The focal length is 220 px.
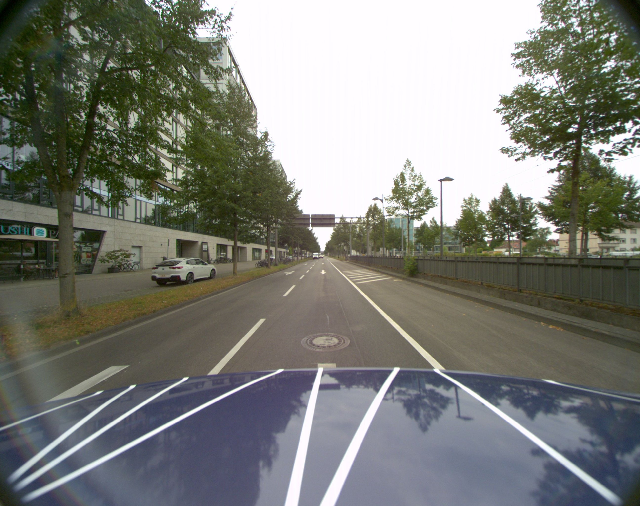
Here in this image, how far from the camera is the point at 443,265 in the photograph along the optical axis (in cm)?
986

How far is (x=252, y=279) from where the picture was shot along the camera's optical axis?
1495cm

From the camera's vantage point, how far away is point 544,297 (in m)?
5.35

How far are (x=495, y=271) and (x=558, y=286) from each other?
1846 mm

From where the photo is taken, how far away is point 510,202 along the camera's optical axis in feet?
109

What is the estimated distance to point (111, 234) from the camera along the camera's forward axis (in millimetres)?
20120

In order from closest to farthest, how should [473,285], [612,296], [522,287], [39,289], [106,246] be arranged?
[612,296] < [522,287] < [473,285] < [39,289] < [106,246]

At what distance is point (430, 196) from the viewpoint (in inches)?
558

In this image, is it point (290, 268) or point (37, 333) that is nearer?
point (37, 333)

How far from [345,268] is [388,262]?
692 cm

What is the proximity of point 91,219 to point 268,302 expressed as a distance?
66.4 feet

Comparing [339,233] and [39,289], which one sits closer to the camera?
[39,289]

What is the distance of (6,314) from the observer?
719 centimetres

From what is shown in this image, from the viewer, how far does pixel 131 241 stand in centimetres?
2227

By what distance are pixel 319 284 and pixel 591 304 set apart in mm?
9353

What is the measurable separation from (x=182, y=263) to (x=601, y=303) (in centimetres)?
1573

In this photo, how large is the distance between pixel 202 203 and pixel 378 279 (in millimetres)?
12105

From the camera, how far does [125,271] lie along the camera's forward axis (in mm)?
20120

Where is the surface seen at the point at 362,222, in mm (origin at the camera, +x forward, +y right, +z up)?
(30219, 5488, 4373)

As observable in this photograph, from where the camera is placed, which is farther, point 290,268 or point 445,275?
point 290,268

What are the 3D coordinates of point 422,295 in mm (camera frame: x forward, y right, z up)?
(8467, 3808, -1493)

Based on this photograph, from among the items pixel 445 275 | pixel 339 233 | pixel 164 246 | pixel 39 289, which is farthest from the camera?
pixel 339 233

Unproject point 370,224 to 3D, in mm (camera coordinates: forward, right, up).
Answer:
(24966, 5424, 3482)
